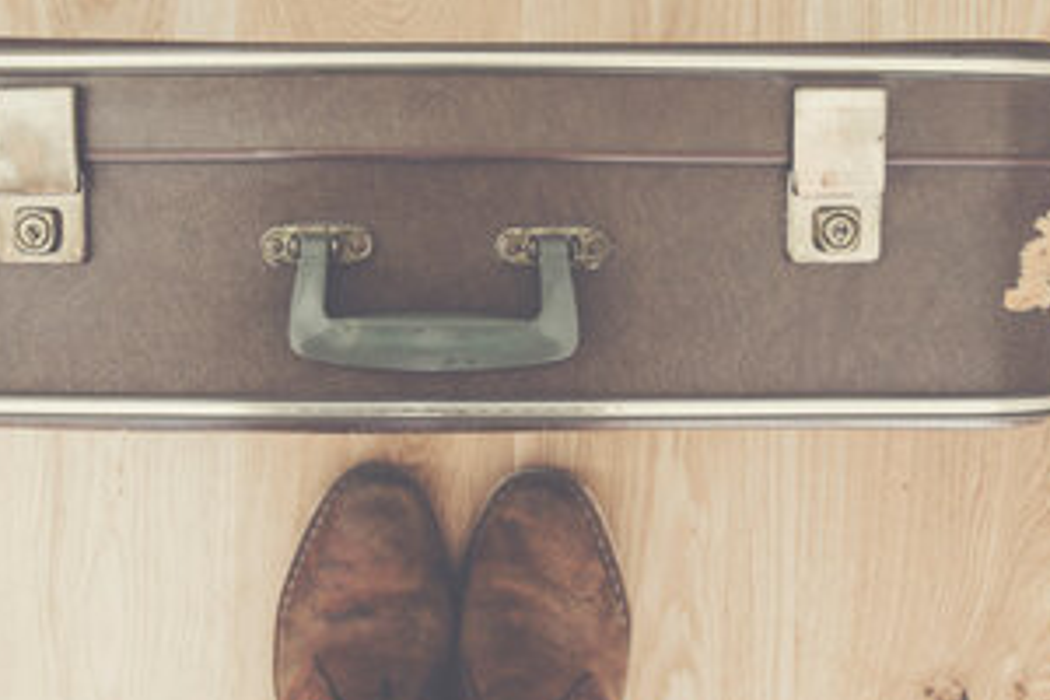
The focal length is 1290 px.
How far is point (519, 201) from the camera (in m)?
0.585
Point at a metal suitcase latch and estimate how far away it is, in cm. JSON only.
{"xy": [838, 176], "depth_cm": 58.2}
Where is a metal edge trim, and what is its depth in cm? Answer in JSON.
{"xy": [411, 61], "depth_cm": 57.3}
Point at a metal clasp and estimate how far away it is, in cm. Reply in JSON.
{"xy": [36, 176], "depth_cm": 58.2}
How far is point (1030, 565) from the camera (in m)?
0.795
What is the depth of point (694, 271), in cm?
59.7
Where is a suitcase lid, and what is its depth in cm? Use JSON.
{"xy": [432, 103], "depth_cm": 57.8}
